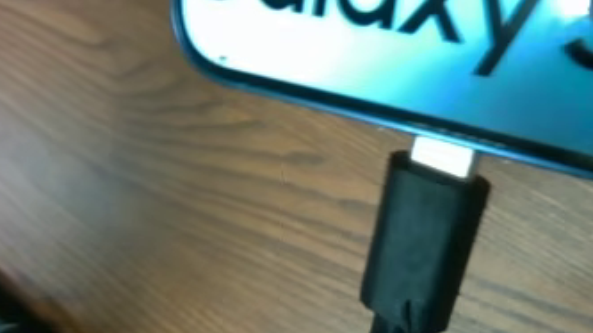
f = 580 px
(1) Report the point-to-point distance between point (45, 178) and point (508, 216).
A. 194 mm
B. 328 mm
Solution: B
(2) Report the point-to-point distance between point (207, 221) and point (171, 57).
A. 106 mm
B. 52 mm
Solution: A
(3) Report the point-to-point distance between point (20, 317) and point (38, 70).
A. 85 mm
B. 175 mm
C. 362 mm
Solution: B
